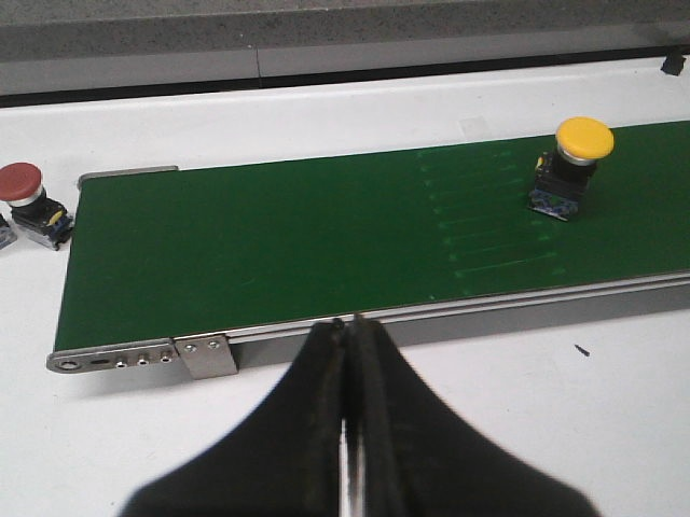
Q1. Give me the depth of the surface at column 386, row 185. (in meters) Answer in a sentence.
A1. The distance between the lens and the surface at column 386, row 185 is 0.431 m.

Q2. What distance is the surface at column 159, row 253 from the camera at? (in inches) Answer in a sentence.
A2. Measured from the camera, the surface at column 159, row 253 is 15.2 in away.

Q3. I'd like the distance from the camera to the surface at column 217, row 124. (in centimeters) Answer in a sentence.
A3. The surface at column 217, row 124 lies at roughly 56.2 cm from the camera.

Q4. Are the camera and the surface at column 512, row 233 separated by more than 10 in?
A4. yes

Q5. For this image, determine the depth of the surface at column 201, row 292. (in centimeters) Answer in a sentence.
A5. The estimated depth of the surface at column 201, row 292 from the camera is 37.0 cm.

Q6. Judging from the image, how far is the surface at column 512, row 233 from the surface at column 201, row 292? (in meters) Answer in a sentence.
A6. The distance separating the surface at column 512, row 233 and the surface at column 201, row 292 is roughly 0.235 m.

